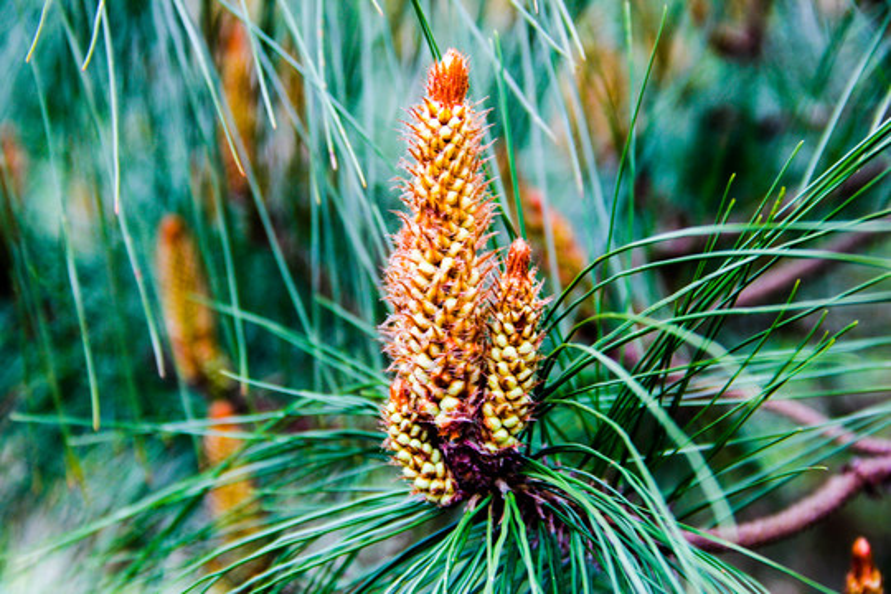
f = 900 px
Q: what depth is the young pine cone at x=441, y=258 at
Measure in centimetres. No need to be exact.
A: Around 21 centimetres.
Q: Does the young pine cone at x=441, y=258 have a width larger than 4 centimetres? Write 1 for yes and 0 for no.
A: 0
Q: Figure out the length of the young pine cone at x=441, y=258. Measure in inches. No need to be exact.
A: close to 4 inches
